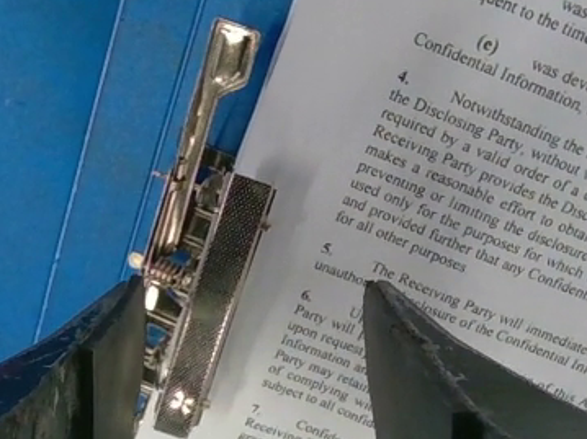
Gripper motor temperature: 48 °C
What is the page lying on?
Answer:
A blue folder
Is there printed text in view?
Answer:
Yes, there is.
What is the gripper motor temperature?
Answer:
The gripper motor temperature is 48 °C.
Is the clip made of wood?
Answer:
No, the clip is shiny metal, not wood.
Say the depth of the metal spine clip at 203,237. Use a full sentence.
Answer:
Seen from the camera, the metal spine clip at 203,237 lies at a depth of 16.8cm.
